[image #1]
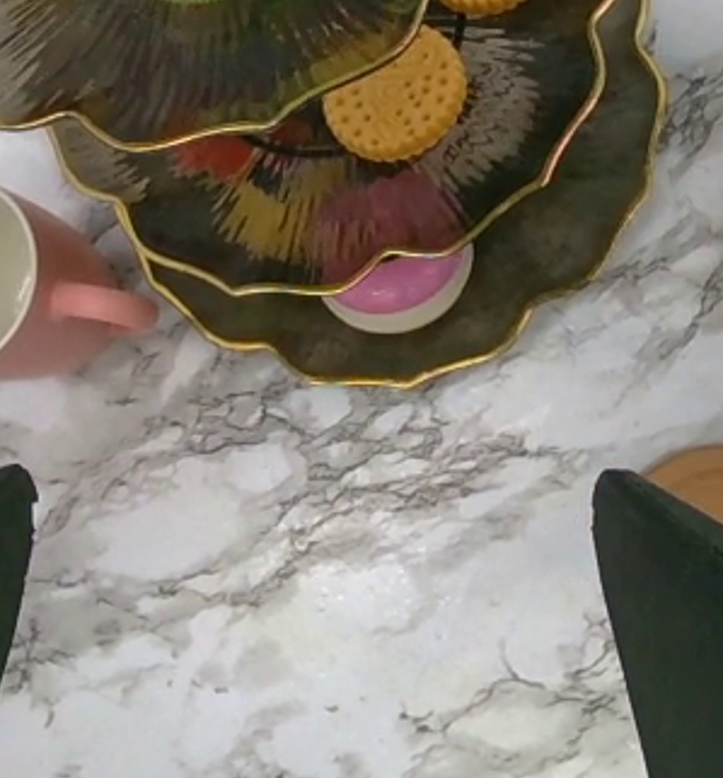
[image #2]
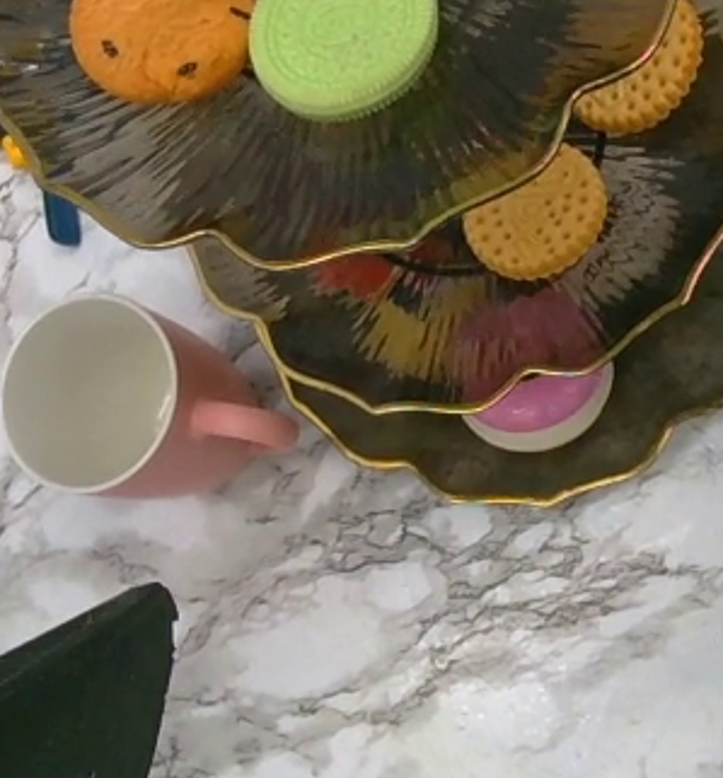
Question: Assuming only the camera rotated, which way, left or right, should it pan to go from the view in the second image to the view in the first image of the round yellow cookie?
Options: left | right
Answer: right

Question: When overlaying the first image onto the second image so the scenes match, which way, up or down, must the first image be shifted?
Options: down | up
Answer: down

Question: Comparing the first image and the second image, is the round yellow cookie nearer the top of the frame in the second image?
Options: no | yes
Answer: no

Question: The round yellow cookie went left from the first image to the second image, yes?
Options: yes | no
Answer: no

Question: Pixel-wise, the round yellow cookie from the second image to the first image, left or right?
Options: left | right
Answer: left

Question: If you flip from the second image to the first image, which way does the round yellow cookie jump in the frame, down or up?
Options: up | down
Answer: up

